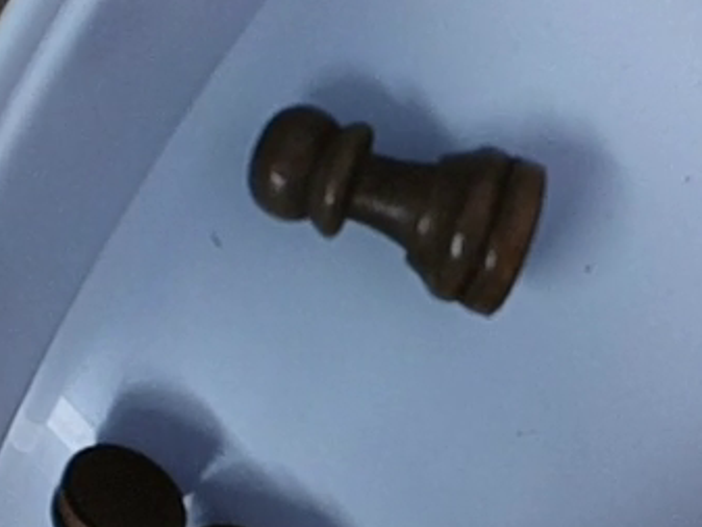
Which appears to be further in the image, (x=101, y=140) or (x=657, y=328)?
(x=657, y=328)

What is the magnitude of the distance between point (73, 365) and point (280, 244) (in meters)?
0.03

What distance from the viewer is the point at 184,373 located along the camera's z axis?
0.262ft

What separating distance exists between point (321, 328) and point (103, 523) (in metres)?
0.03

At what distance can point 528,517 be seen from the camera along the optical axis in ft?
0.28

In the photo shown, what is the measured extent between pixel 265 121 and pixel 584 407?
0.05m

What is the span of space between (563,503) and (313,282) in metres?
0.04

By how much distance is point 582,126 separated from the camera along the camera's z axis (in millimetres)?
72

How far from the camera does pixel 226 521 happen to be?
8.5 cm

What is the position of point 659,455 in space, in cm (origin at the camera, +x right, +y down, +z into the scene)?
(3.9, 2.5, 8.2)

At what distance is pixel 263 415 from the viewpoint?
3.20 inches

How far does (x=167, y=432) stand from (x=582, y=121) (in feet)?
0.20

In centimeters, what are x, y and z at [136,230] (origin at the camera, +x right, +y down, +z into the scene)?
(-2.3, -0.4, 7.5)

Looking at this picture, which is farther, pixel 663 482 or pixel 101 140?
pixel 663 482

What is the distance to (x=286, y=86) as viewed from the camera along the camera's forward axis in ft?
0.23

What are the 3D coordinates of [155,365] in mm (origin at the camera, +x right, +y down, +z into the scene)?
(-23, 12, 80)

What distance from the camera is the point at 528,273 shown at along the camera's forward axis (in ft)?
0.25

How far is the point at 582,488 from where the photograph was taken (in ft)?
0.27

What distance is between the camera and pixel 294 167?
2.60 inches

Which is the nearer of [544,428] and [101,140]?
[101,140]

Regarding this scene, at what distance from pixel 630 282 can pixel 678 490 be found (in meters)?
0.03
